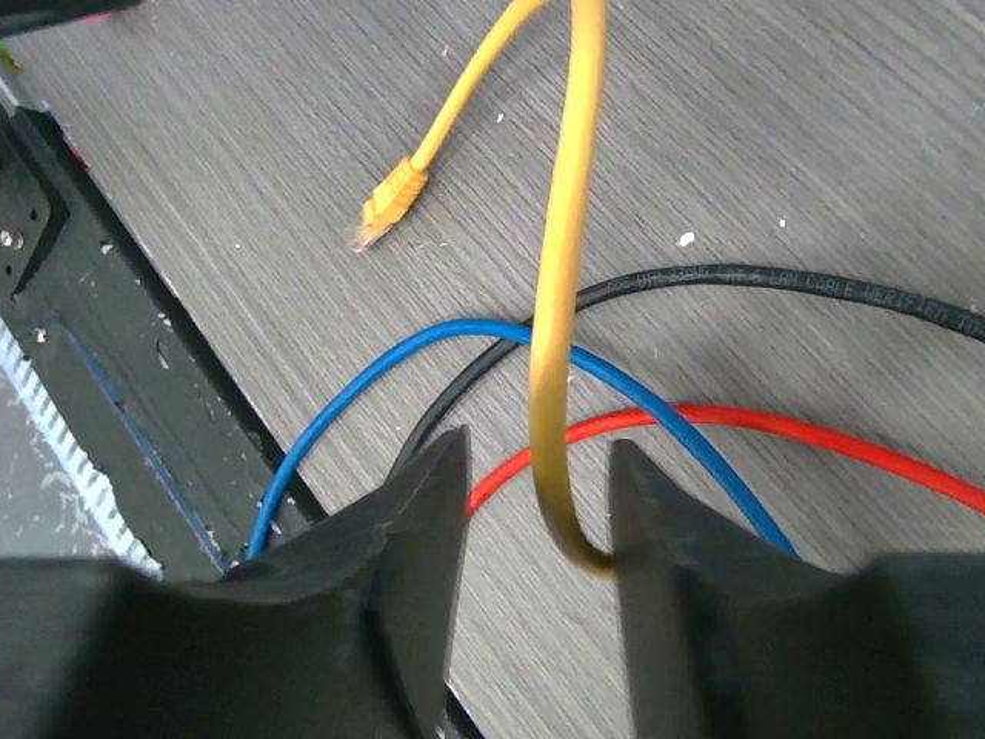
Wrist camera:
### How much approach distance remains between the fingertips and the yellow plug @ [394, 196]? In centimetres, please. Roughly is fine. Say it as you would aloud.
thirteen centimetres

### left or right for the yellow plug @ [394, 196]
left

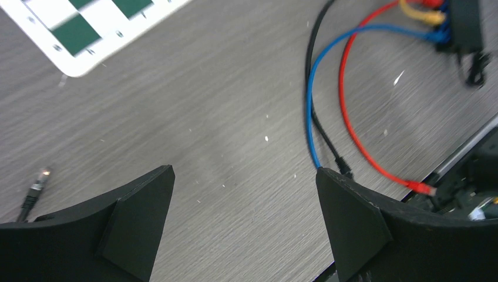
### How much approach distance remains between the fingertips and the black plug @ [32, 198]? In centimetres, please. Roughly is fine. Say it as you would aloud.
four centimetres

### left or right for the black plug @ [32, 198]
left

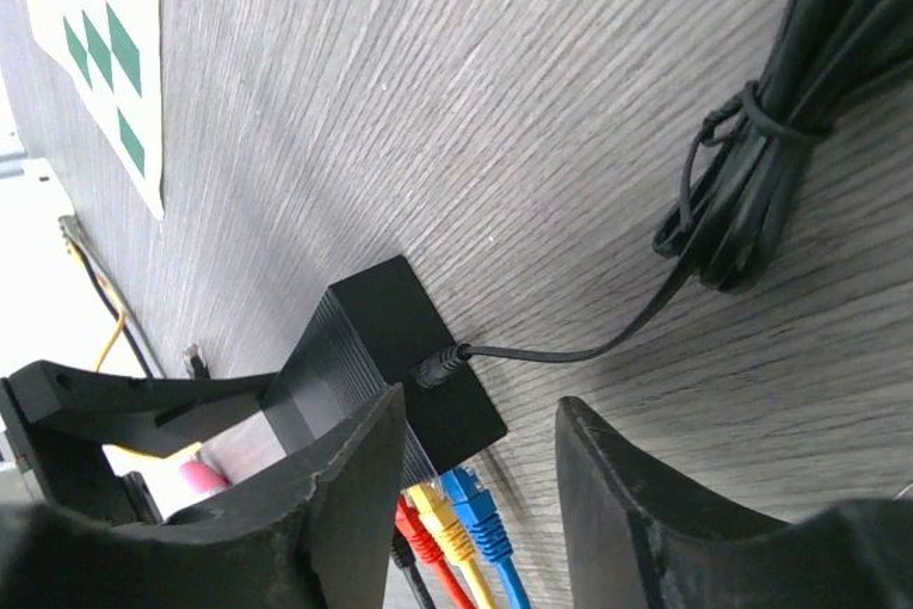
### left or right for the black power lead @ [856, 45]
right

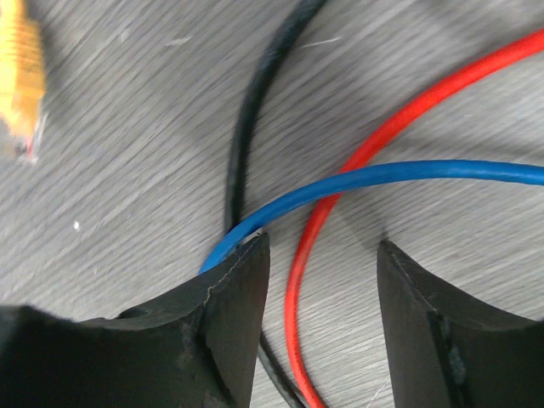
### left or right for the yellow plug @ [18, 64]
left

